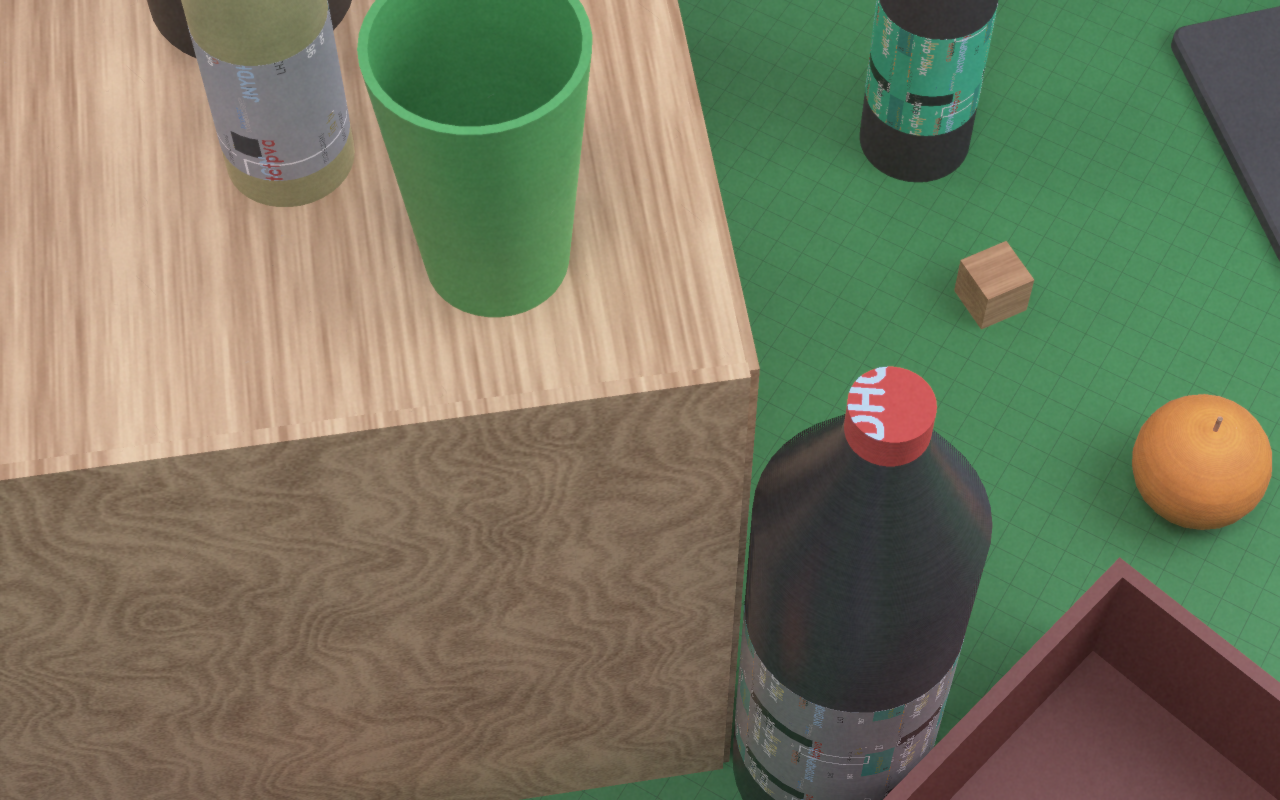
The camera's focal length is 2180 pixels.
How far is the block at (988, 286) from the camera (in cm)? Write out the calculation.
Real size ≈ 3.8 cm
Edges: (960, 299), (1027, 270)
Apparent size = √((1027 - 960)² + (299 - 270)²) = 73 px
Depth = focal length · real size / apparent size = 2180 · 3.8 / 73 = 113.5 cm
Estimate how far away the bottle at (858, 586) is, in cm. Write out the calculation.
Real size ≈ 8.5 cm
Edges: (747, 577), (975, 596)
Apparent size = √((975 - 747)² + (596 - 577)²) = 229 px
Depth = focal length · real size / apparent size = 2180 · 8.5 / 229 = 80.9 cm
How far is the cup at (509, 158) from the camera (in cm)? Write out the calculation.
Real size ≈ 5.8 cm
Edges: (389, 158), (579, 158)
Apparent size = 579 - 389 = 190 px
Depth = focal length · real size / apparent size = 2180 · 5.8 / 190 = 66.5 cm
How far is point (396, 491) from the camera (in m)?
0.737
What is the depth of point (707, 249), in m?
0.738
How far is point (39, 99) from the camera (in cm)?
77.4
